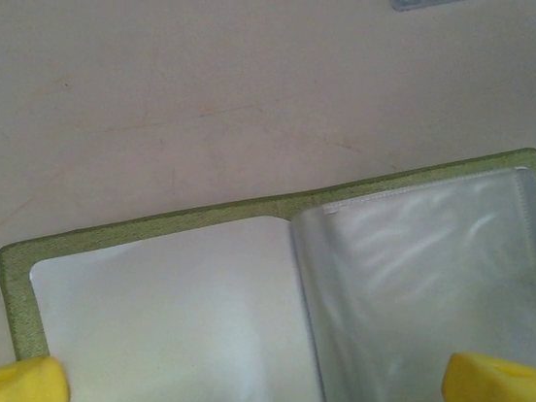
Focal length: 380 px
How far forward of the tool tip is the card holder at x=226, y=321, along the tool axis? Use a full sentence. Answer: The remaining forward travel before the fingers are even with the card holder at x=226, y=321 is 0.016m.
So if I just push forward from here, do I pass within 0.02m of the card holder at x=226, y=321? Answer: yes
